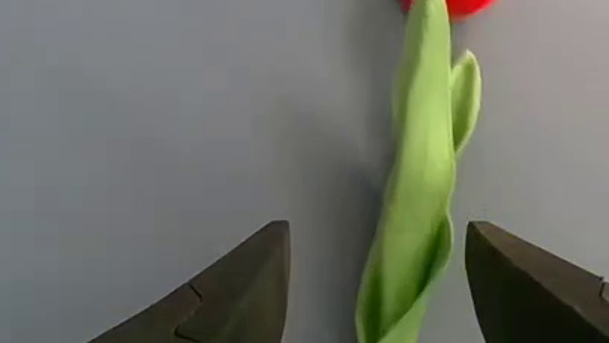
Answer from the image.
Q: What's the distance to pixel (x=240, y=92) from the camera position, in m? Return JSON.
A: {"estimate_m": 0.141}
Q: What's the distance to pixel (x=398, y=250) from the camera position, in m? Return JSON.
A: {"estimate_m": 0.118}
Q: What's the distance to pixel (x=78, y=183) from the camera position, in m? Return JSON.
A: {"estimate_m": 0.132}
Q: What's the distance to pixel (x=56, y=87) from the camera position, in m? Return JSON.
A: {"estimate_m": 0.137}
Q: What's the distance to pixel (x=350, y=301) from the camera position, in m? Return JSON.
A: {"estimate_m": 0.133}
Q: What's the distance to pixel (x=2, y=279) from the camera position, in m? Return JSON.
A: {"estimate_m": 0.126}
